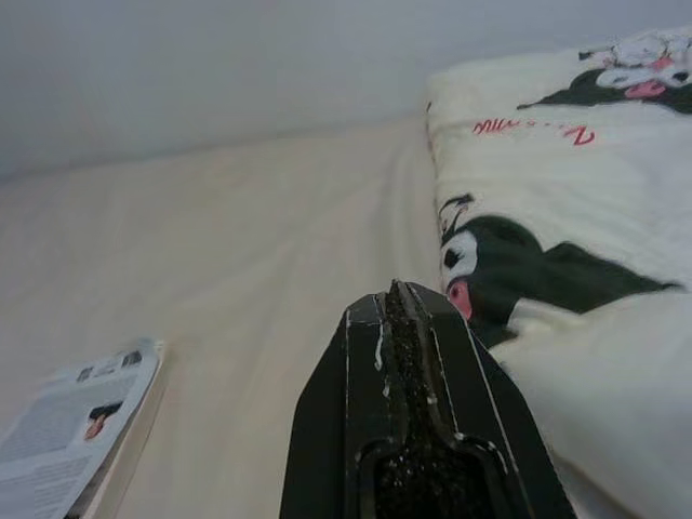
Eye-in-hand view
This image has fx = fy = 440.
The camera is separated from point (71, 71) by 0.827 m.
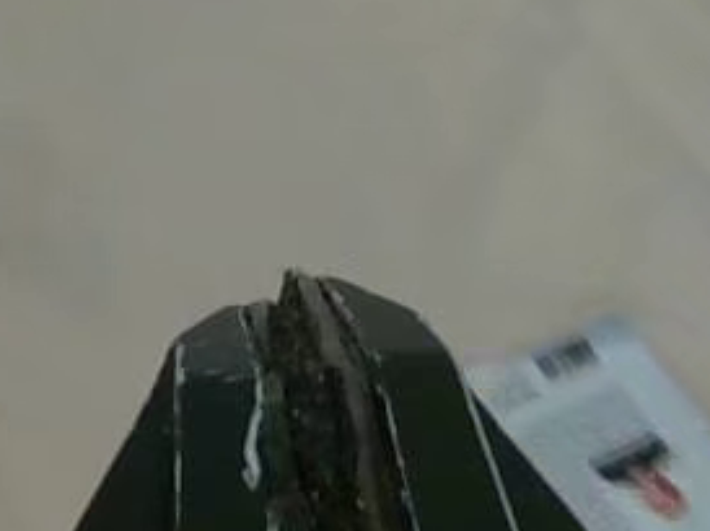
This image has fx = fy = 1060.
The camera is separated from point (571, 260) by 0.475 m.
